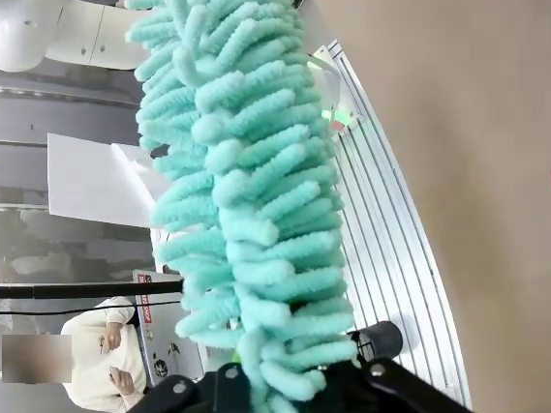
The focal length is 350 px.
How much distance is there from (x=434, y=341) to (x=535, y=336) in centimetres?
26.9

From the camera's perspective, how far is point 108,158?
97.2 centimetres

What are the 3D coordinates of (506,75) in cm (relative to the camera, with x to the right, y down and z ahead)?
(30.5, -17.5, 36.6)

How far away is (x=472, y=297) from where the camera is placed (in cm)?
39.9

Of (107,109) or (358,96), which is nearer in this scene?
(358,96)

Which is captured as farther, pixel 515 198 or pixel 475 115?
pixel 475 115

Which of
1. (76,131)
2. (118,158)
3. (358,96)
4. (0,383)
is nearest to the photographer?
(358,96)

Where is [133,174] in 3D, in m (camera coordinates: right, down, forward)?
(-0.384, -0.089, 0.889)

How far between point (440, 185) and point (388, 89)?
0.18 metres

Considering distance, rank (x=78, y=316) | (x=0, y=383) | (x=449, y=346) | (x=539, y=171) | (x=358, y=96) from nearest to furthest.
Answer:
(x=539, y=171) → (x=449, y=346) → (x=358, y=96) → (x=78, y=316) → (x=0, y=383)

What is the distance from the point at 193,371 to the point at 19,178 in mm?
2551

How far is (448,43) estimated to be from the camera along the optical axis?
43.2 cm

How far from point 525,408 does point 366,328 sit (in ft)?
1.16

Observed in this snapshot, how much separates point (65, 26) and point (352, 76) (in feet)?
1.98

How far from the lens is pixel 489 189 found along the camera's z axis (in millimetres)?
391

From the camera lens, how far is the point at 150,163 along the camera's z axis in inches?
38.01

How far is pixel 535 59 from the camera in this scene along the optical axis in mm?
330

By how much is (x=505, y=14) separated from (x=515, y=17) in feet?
0.05

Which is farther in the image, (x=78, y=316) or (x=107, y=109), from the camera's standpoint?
(x=107, y=109)

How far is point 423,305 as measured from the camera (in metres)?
0.60

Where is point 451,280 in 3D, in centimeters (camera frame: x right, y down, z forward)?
(24.0, 9.9, 42.4)

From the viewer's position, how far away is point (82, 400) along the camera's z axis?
1243mm

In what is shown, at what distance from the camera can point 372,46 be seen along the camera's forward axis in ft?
1.78
